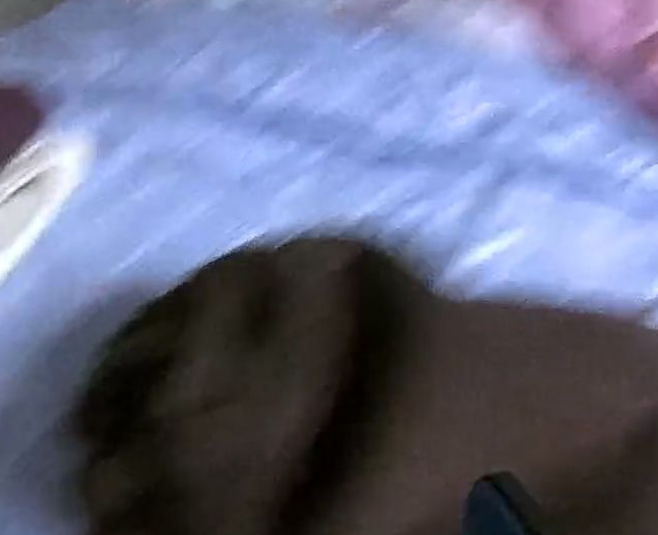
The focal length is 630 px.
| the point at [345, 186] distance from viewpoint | 45cm |
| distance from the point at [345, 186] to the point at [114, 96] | 26cm |
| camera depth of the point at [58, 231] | 42cm |
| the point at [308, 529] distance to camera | 22cm |
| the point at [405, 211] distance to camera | 42cm |
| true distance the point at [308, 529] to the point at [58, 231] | 30cm |
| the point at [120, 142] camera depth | 50cm |
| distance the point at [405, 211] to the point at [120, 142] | 24cm |
